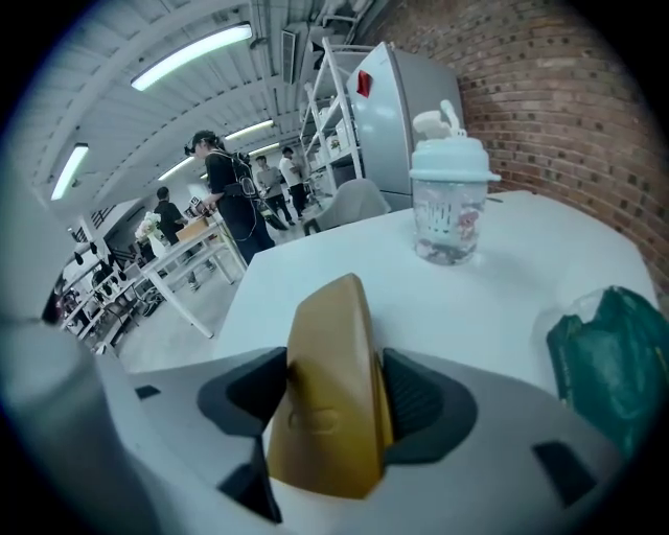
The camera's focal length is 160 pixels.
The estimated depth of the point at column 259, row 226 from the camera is 132.2 centimetres.
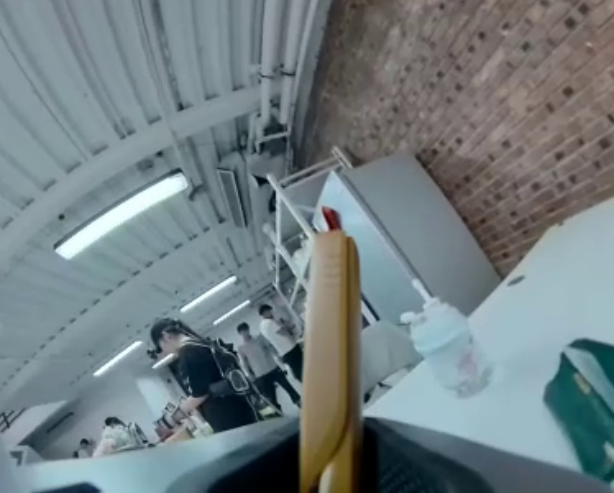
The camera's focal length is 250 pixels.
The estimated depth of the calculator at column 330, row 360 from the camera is 7.8 centimetres.
